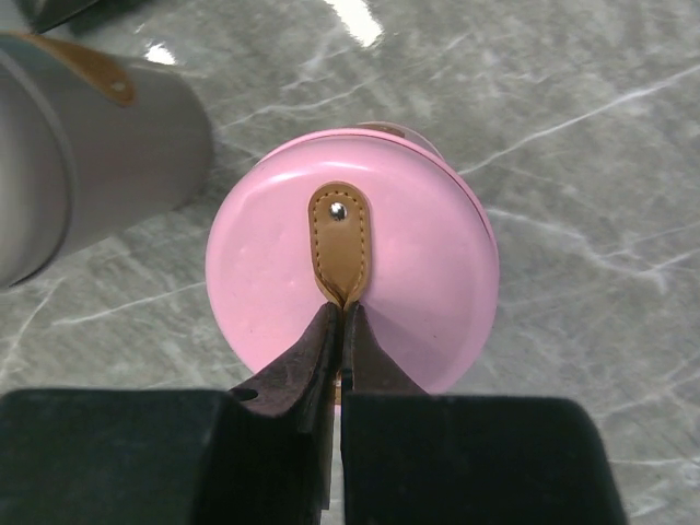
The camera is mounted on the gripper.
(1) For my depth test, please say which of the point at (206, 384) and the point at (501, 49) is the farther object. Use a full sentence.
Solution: Of the point at (206, 384) and the point at (501, 49), the more remote from the camera is the point at (206, 384).
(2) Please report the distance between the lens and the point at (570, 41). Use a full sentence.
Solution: The distance from the camera to the point at (570, 41) is 25.5 cm.
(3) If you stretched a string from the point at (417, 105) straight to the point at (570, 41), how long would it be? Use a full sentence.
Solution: Measured point to point, the point at (417, 105) and the point at (570, 41) are 9.7 cm apart.
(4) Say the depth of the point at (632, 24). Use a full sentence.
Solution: The distance between the lens and the point at (632, 24) is 24.9 cm.
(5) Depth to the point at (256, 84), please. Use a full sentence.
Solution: From the viewpoint of this photo, the point at (256, 84) is 28.2 cm away.
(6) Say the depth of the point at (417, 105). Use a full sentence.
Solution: The picture puts the point at (417, 105) at a depth of 27.6 cm.
